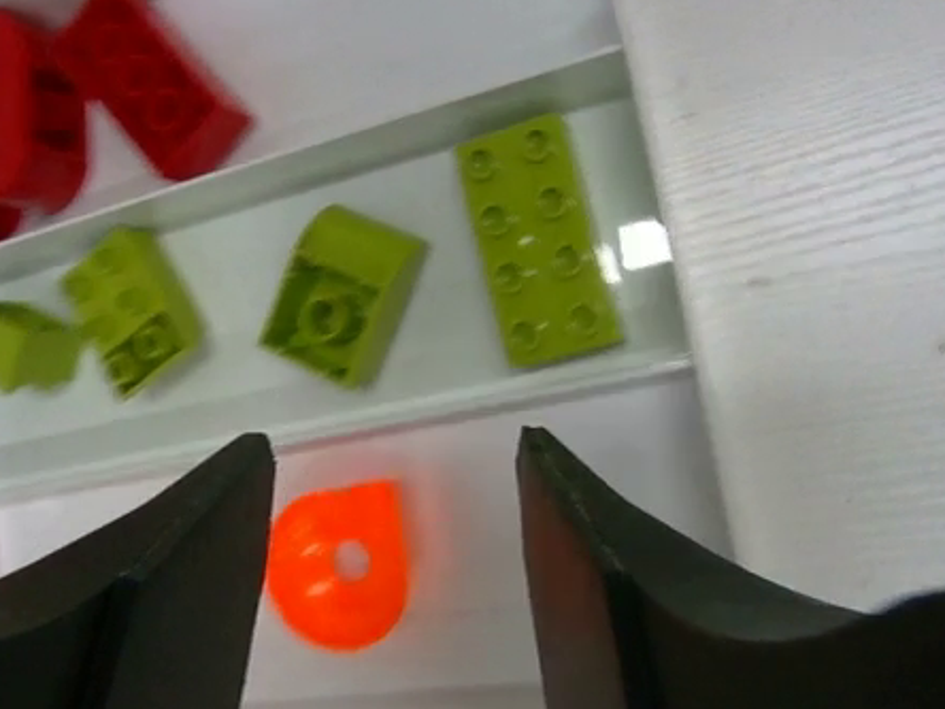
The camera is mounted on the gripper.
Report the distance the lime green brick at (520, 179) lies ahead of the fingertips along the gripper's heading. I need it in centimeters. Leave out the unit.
9.7
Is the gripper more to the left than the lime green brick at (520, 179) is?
Yep
